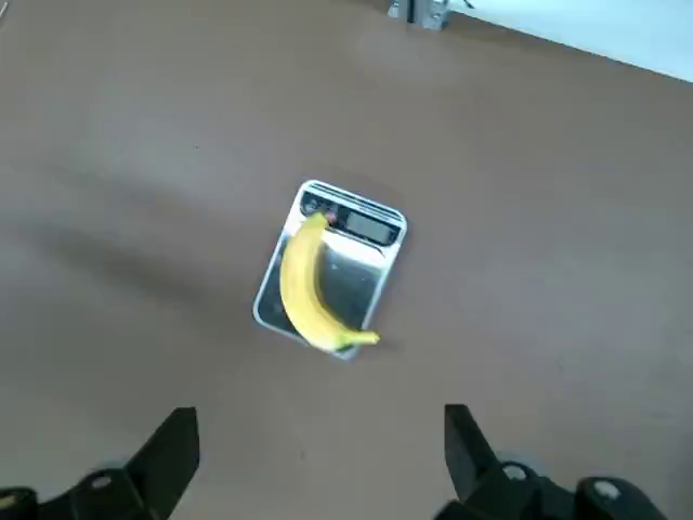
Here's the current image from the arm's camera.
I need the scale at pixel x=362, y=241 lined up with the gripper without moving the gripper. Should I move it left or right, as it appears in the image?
left
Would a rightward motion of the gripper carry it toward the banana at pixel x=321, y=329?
no
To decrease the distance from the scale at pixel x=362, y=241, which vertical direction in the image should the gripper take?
up
